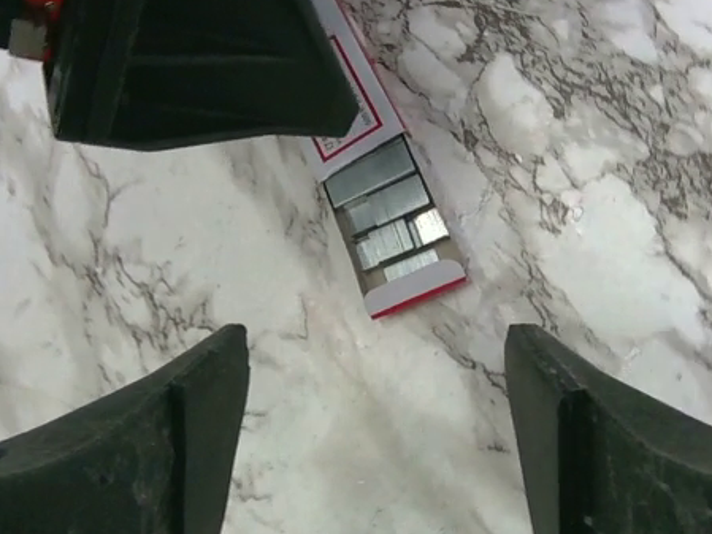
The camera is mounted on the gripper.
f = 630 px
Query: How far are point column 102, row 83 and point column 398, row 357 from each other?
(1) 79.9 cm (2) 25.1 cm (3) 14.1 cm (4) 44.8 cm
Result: 3
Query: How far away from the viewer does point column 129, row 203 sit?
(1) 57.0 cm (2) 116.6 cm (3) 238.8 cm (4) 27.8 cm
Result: 4
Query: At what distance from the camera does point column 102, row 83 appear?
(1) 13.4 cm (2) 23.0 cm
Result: 1
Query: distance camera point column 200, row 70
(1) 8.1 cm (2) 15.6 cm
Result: 2
